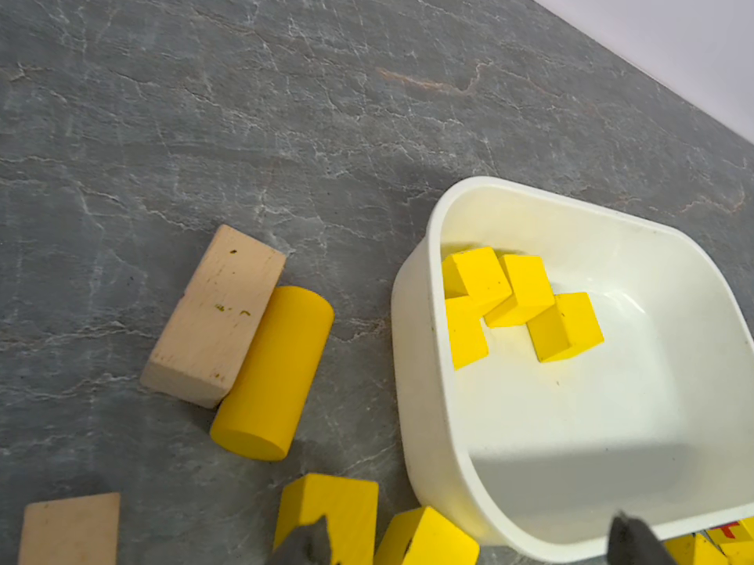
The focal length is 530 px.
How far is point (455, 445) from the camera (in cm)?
19.2
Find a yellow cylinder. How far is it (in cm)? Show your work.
Position in the image: (255, 426)
Opposite edges: (244, 360), (310, 387)
Span in pixels = √((310 − 244)² + (387 − 360)²) = 71 px
Actual span ≈ 2.7 cm
Depth = focal length × actual span / span in pixels = 530 × 2.7 / 71 = 20.2 cm
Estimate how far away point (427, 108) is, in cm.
37.1
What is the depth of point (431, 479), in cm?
21.6
